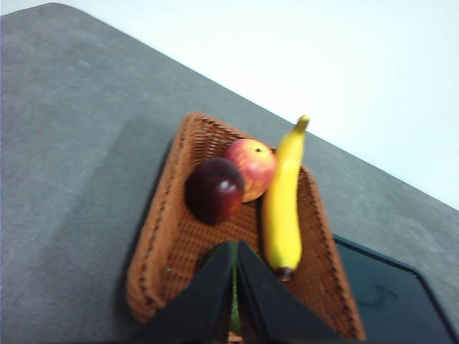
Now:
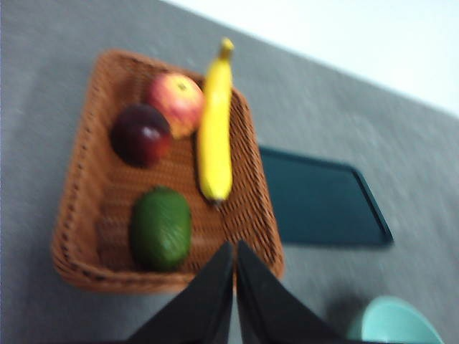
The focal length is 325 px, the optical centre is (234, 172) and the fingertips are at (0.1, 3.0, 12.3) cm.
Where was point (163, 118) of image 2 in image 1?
[239, 175]
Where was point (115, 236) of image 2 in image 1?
[176, 287]
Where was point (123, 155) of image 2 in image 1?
[193, 207]
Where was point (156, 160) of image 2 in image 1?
[227, 215]
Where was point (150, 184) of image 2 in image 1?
[213, 242]
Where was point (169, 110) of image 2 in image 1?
[244, 169]
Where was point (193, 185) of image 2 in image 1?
[257, 251]
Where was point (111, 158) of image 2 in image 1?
[182, 208]
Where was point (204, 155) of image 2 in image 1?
[272, 220]
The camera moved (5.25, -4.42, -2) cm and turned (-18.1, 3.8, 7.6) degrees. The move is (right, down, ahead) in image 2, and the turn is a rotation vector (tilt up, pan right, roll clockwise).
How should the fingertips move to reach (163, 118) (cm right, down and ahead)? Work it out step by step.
Match in image 1: (239, 175)
Lens distortion: small
With the camera's turn undone = (239, 175) rotated by (18.1, -3.8, -7.6) degrees = (210, 70)
Shift in y = 70 - 118 = -48 px
Pixels from centre = 70 - 172 = -102 px
Depth = (focal length * move down - pixels from centre * move ahead) / shift = (325 * (-4.42) - (-102) * (-2)) / (-48) = (-1436.5 - 204) / (-48) = -1640.5 / (-48) = 34.2 cm
Right of the camera = (x - centre x) * depth / focal length = (163 - 234) * 34.2 / 325 = -7.5 cm
Down from the camera = (y - centre y) * depth / focal length = (118 - 172) * 34.2 / 325 = -5.7 cm
Offset = (right, down, depth) - fingertips = (-7.5, -5.7, 34.2) - (0.1, 3.0, 12.3) = (-7.6, -8.7, 21.9) cm
Between the fingers? no
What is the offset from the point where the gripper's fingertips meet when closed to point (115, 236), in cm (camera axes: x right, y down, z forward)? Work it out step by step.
Match in image 1: (176, 287)
Lens distortion: small
With the camera's turn undone = (176, 287) rotated by (18.1, -3.8, -7.6) degrees = (166, 188)
Shift in x = 166 - 115 = 51 px
Pixels from centre = 166 - 234 = -68 px
Depth = (focal length * move right - pixels from centre * move ahead) / shift = (325 * 5.25 - (-68) * (-2)) / 51 = (1706.25 - 136) / 51 = 1570.25 / 51 = 30.8 cm
Right of the camera = (x - centre x) * depth / focal length = (115 - 234) * 30.8 / 325 = -11.3 cm
Down from the camera = (y - centre y) * depth / focal length = (236 - 172) * 30.8 / 325 = 6.1 cm
Offset = (right, down, depth) - fingertips = (-11.3, 6.1, 30.8) - (0.1, 3.0, 12.3) = (-11.4, 3.1, 18.5) cm
Between the fingers? no
